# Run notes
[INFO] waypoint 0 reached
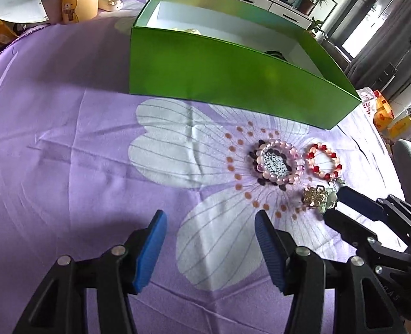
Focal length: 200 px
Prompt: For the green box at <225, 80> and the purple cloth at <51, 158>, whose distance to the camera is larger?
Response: the green box

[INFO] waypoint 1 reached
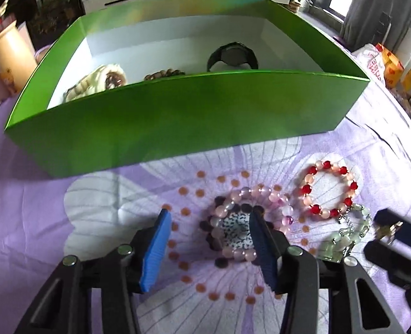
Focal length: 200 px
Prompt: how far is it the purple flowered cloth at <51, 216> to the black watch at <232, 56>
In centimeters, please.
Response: 24.1 centimetres

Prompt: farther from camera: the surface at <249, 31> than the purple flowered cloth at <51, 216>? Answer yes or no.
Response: yes

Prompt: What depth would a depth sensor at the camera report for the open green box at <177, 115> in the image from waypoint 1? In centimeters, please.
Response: 10.8 centimetres

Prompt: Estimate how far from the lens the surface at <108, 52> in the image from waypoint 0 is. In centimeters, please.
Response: 18.9 centimetres

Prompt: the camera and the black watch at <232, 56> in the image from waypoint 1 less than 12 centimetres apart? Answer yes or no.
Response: no

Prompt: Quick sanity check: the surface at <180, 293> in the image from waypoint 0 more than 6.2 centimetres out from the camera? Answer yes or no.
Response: yes

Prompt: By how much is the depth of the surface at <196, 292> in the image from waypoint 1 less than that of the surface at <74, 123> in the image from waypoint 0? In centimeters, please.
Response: 3.4 centimetres

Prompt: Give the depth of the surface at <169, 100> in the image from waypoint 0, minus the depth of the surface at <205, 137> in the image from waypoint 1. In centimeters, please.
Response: 4.4 centimetres

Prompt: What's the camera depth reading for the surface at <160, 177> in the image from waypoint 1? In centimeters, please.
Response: 14.0 centimetres

